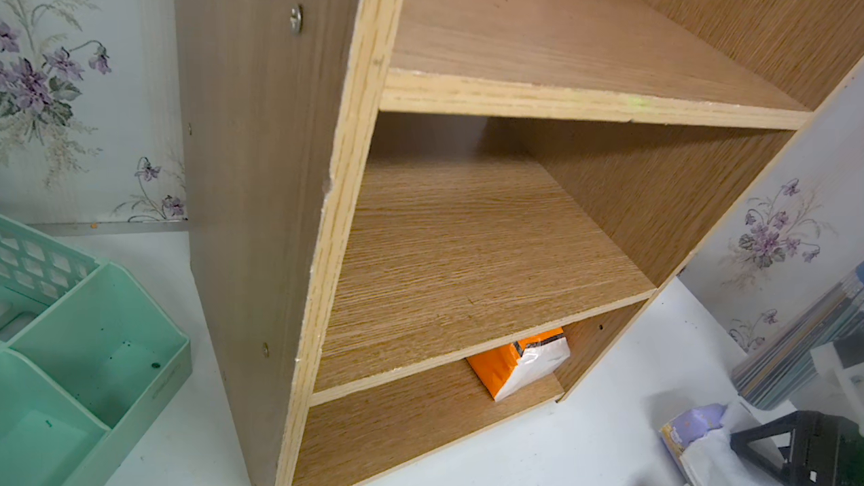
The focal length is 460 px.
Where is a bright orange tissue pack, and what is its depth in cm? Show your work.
Pixel: (519, 360)
Opposite edges: (480, 380), (569, 350)
Size in the image = √((569 - 480)² + (380 - 350)²) = 94 px
Real size ≈ 9.2 cm
Distance = focal length · real size / size in the image = 460 · 9.2 / 94 = 45.0 cm
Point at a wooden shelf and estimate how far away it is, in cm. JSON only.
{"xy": [461, 242], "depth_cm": 34.5}
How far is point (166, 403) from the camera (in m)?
0.367
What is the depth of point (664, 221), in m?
0.373
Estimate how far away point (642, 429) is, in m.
0.518
